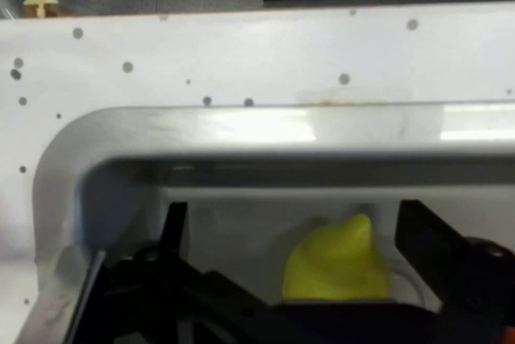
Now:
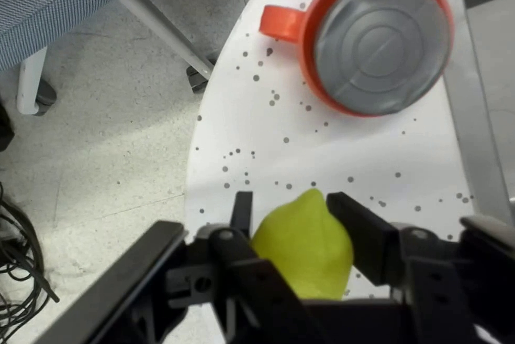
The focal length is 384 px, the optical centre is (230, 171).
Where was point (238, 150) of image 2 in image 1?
out of view
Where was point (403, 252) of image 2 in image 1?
on the gripper
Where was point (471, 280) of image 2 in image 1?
on the gripper
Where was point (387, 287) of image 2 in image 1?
on the gripper
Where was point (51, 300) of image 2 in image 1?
out of view
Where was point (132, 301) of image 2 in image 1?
on the gripper
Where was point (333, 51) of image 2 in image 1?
out of view
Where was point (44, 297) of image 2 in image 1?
out of view
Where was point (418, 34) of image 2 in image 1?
out of view
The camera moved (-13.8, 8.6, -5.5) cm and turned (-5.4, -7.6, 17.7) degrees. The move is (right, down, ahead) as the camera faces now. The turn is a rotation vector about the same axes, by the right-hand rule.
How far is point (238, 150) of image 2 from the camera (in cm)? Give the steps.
Same point in image 1: out of view, so can't triangulate
Depth by eye ≈ 20.3 cm
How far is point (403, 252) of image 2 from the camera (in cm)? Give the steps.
Same point in image 1: it moves with the camera, so can't triangulate
Depth by eye ≈ 11.1 cm
